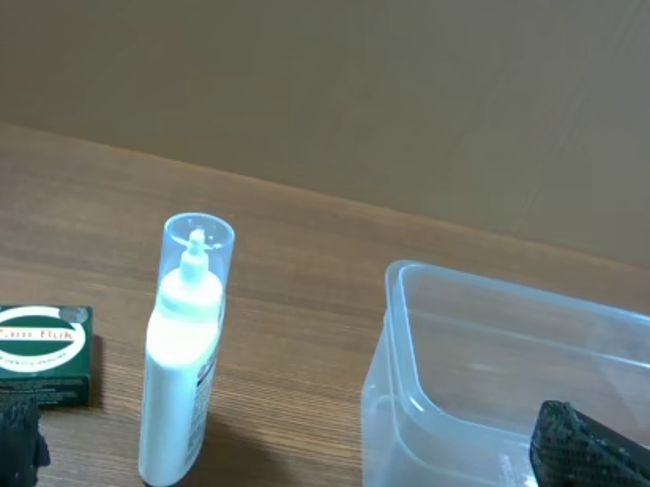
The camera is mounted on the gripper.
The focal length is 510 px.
- fingers to the container @ 494,347 how far
Measure in mm. No need to be exact.
- 271mm
- If you want to line up with the bottle @ 185,322, is it a left or a right move?
- Left
- how much distance between gripper fingers and the dark green box @ 27,363
Measure in mm. No need to be exact.
- 229mm
- Question for the scene: gripper goes 300mm ahead in its facing direction — is the bottle @ 185,322 still beyond it? (yes/no)
- No
